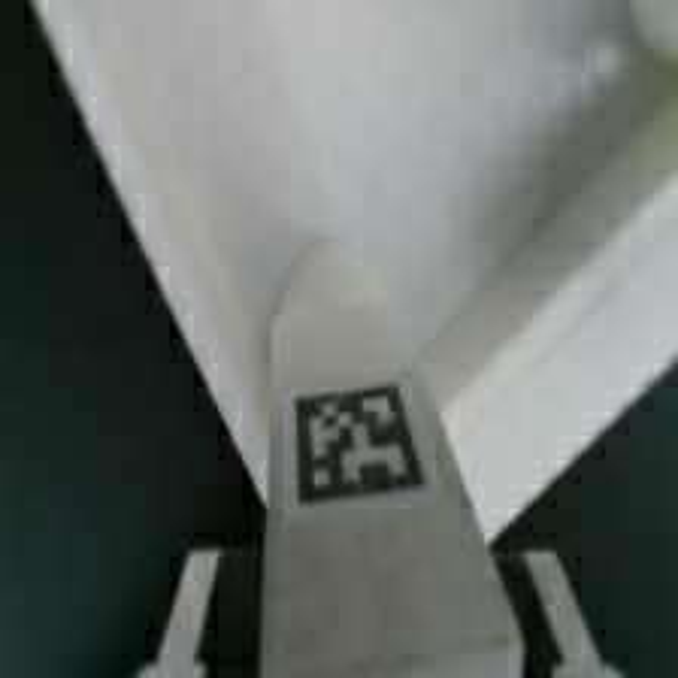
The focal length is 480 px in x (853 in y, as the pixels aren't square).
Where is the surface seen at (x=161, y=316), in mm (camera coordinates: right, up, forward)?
(-55, 3, 146)

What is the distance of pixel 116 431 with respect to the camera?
0.152 metres

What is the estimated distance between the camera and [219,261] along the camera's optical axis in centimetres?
14.2

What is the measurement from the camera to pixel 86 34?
0.107 meters

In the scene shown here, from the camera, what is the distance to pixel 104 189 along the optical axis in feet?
0.451

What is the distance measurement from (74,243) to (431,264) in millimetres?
106

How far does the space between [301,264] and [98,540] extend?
0.087 m

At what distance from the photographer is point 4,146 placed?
0.133 meters

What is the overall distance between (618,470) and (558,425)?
5.3 centimetres

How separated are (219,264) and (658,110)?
130mm

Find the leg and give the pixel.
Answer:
[370,425]

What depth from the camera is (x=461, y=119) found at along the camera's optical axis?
0.456 ft

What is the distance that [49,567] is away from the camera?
0.160 m

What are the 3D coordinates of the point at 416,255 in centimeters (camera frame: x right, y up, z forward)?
(2.2, 1.3, 14.6)

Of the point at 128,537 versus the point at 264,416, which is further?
the point at 128,537

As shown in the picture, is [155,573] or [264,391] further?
[155,573]

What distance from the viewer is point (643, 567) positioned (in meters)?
0.174
